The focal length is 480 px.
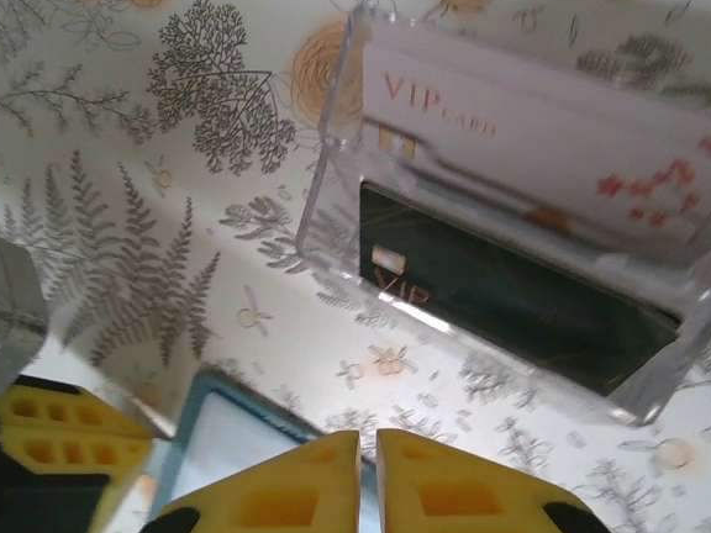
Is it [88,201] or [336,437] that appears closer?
[336,437]

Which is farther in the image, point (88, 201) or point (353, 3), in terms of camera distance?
point (88, 201)

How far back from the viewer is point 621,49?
0.487 feet

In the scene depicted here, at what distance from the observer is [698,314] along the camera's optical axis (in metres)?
0.104

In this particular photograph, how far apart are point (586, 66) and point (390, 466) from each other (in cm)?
14.1

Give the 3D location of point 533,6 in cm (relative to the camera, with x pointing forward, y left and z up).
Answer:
(15.7, -5.9, 8.6)

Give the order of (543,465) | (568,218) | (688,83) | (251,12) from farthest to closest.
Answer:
(251,12) > (543,465) > (688,83) > (568,218)

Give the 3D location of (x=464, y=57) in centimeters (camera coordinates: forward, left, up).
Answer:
(10.7, -2.5, 4.7)

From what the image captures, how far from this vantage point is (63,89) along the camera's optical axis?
9.30 inches

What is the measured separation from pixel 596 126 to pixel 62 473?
18.3 cm

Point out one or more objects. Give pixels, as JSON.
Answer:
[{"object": "clear plastic box", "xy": [336, 157]}]

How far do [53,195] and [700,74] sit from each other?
275mm

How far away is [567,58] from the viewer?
15.4cm

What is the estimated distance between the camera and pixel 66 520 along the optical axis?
0.517 feet

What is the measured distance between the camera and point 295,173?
19.2 cm

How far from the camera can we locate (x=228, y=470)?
202 mm

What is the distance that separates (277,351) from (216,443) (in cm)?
4.8

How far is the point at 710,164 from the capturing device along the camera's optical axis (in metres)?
0.095
